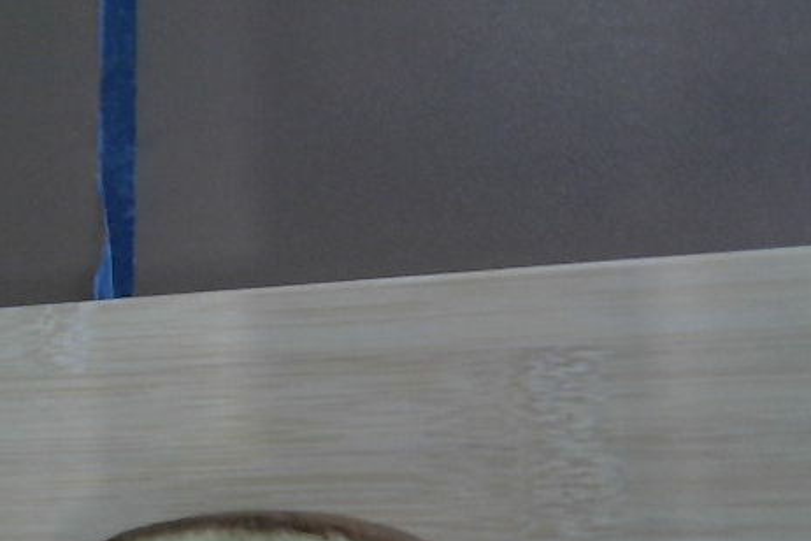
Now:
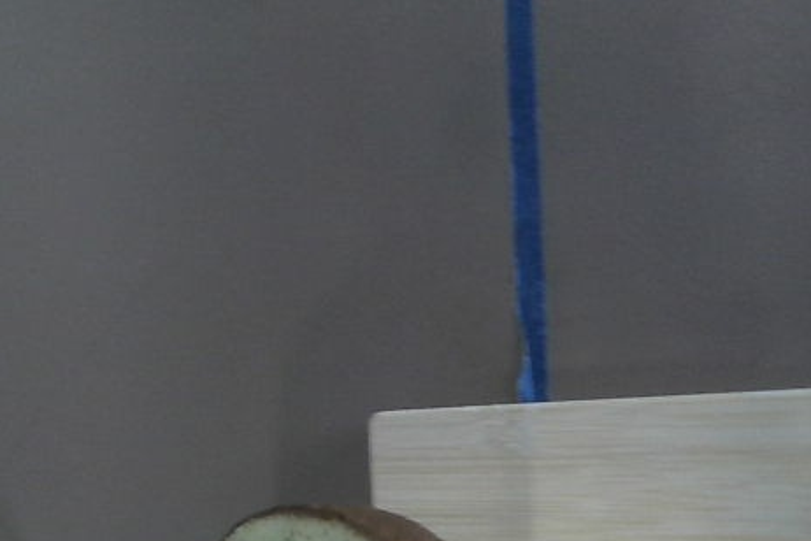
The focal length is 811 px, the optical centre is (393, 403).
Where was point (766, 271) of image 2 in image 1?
[403, 134]
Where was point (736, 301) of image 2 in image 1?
[367, 172]
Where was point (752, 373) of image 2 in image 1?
[384, 266]
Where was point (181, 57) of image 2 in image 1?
out of view
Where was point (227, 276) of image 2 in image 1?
out of view
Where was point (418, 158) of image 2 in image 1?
out of view
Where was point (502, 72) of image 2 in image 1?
out of view
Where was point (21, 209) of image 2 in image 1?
out of view
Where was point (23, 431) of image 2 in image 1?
out of view
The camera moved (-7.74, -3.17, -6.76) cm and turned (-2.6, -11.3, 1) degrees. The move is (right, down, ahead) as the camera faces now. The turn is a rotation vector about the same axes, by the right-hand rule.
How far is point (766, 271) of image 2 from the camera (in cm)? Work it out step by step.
Match in image 1: (403, 134)
Lens distortion: small
Without the rotation = (403, 134) rotated by (2.6, 11.3, -1) degrees = (562, 84)
Parallax in x = 562 - 766 = -204 px
Pixels from centre = 562 - 393 = 169 px
Depth = (focal length * move right - pixels from centre * move ahead) / parallax = (811 * (-7.74) - 169 * (-6.76)) / (-204) = (-6277.14 - (-1142.44)) / (-204) = -5134.7 / (-204) = 25.2 cm
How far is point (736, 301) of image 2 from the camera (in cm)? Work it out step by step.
Match in image 1: (367, 172)
Lens distortion: small
Without the rotation = (367, 172) rotated by (2.6, 11.3, -1) degrees = (524, 127)
Parallax in x = 524 - 736 = -212 px
Pixels from centre = 524 - 393 = 131 px
Depth = (focal length * move right - pixels from centre * move ahead) / parallax = (811 * (-7.74) - 131 * (-6.76)) / (-212) = (-6277.14 - (-885.56)) / (-212) = -5391.58 / (-212) = 25.4 cm
